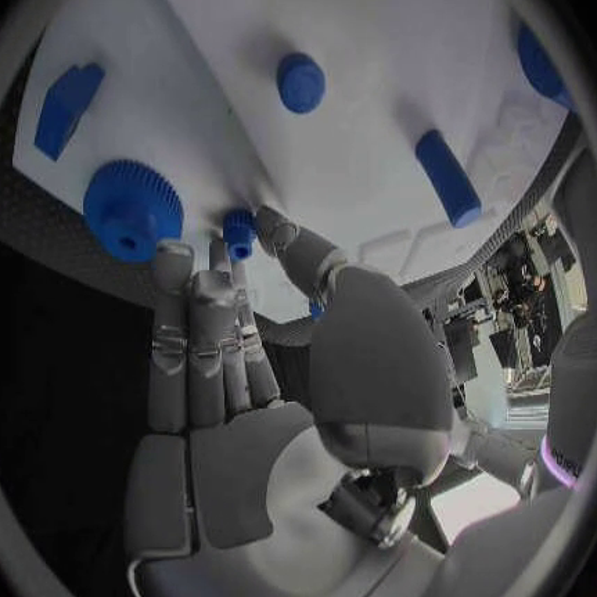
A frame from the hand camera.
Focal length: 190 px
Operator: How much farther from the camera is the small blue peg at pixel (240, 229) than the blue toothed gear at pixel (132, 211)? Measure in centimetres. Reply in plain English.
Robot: Close to 3.8cm.
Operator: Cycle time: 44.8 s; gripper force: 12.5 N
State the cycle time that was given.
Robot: The cycle time is 44.8 s.
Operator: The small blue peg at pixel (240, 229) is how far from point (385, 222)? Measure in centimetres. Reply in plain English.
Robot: Around 11.6cm.
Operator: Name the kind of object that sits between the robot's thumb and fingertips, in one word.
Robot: Gear
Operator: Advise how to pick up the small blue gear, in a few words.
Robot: Pinch it gently by its sides
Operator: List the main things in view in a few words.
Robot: Robot hand, blue gears, blue pegs, white board
